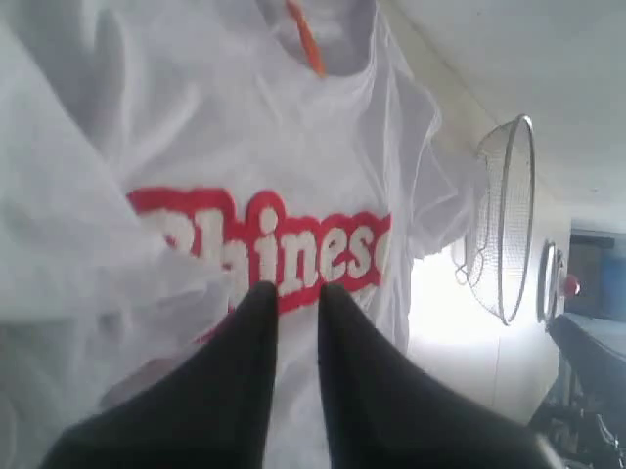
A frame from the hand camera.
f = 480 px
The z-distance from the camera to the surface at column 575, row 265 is 308.1 centimetres.
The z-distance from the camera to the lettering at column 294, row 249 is 32.4 centimetres.
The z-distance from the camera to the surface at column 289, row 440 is 34.6 centimetres.
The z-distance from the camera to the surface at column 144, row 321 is 22.1 centimetres.
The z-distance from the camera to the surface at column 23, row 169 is 17.3 centimetres.
